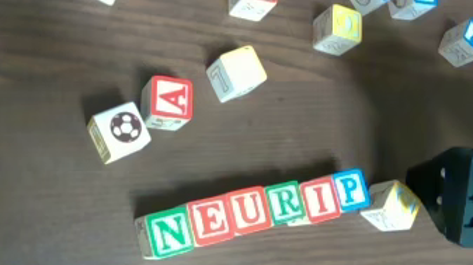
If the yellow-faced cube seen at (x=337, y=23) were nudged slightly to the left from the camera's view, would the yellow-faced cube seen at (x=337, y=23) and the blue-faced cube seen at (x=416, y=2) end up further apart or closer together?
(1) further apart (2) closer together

1

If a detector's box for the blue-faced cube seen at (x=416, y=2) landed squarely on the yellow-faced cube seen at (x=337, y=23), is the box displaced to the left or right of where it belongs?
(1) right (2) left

2

